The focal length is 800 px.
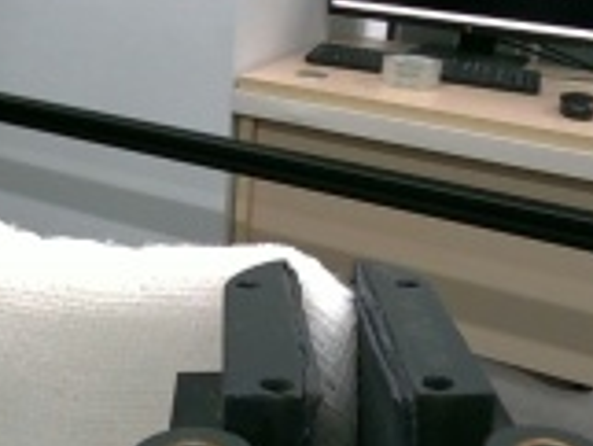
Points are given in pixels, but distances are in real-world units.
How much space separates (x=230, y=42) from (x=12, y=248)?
1.286 metres

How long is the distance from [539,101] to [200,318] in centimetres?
140.6

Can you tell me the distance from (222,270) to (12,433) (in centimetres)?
5.1

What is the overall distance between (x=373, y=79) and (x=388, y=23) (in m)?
0.312

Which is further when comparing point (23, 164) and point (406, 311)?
point (23, 164)

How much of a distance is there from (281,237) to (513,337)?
455 millimetres

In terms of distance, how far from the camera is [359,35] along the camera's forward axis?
1774 millimetres

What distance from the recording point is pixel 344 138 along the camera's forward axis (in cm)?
136.7

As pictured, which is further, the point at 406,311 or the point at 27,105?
the point at 27,105

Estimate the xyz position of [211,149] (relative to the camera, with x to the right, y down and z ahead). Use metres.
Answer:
(-0.119, -0.101, 1.114)

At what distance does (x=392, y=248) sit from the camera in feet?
4.718

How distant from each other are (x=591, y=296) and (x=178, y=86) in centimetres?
78.9

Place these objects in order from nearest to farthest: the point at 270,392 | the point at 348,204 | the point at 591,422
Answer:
the point at 270,392 → the point at 348,204 → the point at 591,422

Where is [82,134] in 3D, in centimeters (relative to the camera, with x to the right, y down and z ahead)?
(-32.2, -13.2, 119.7)

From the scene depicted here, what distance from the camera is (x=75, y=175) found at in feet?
5.282

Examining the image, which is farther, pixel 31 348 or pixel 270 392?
pixel 31 348

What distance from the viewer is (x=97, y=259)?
0.129m

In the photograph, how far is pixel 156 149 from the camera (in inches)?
45.12

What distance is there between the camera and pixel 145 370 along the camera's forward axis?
11.6cm

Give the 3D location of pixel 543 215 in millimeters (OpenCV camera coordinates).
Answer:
(286, -7, 955)

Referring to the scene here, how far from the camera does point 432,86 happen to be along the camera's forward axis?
144.8 centimetres

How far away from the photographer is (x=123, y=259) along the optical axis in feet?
0.413

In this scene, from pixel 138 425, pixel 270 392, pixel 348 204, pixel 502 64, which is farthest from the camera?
pixel 502 64
